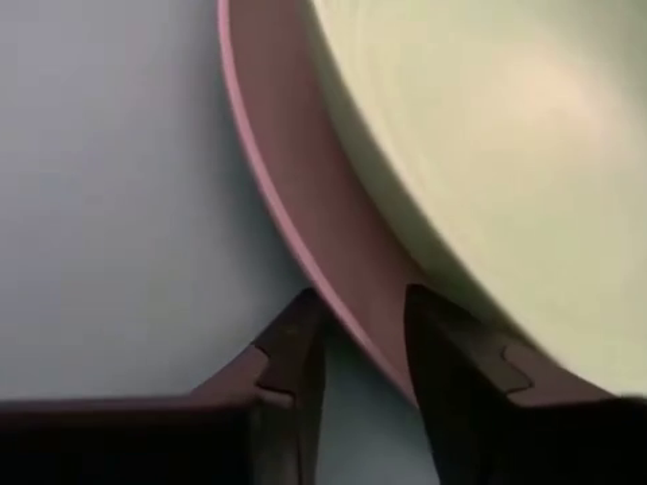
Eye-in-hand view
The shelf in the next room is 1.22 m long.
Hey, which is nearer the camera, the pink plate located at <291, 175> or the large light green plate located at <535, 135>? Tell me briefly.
The pink plate is nearer the lens.

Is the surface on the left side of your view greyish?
Yes, the surface on the left is greyish.

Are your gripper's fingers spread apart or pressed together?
Spread apart

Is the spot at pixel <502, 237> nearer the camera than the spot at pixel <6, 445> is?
no

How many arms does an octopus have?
An octopus has eight arms.

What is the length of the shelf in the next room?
The shelf in the next room is 1.22 m long.

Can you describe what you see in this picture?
Two dark gripper fingers are on either side of the rim of a pink, dish-like object, with a pale green one resting in it, above a plain grey surface.

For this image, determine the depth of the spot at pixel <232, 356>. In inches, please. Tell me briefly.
About 3.8 inches from the camera.

